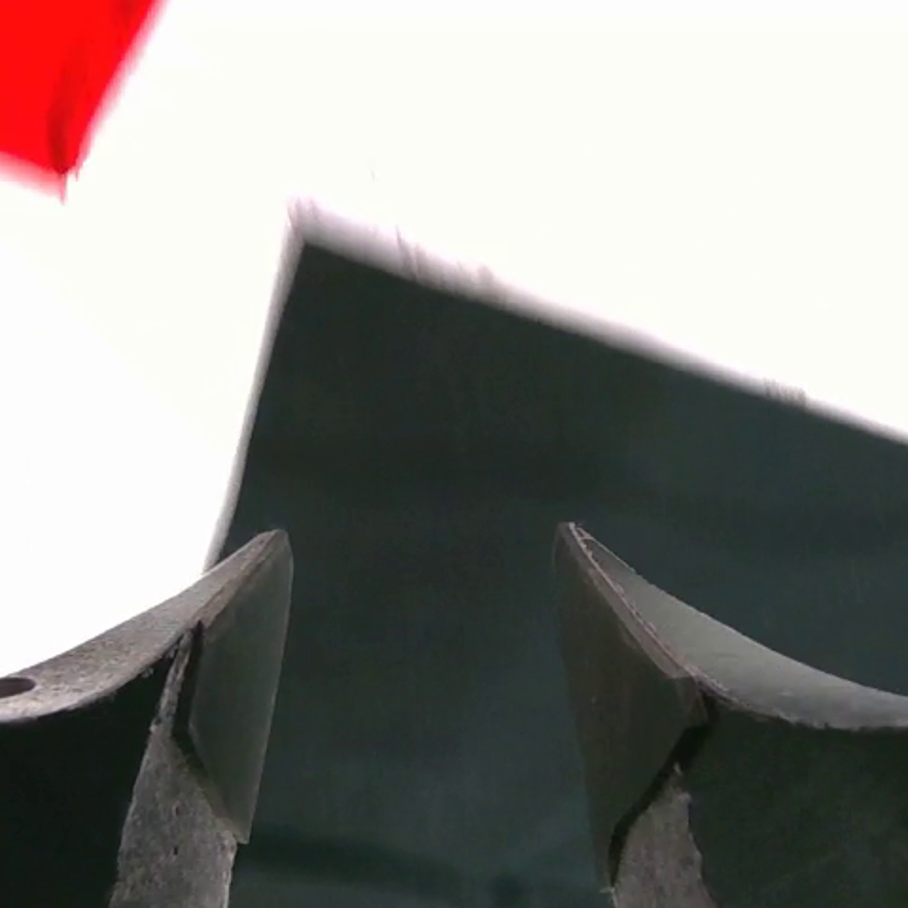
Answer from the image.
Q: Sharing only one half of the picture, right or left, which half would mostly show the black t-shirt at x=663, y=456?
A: right
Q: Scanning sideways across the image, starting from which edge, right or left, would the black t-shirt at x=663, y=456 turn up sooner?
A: right
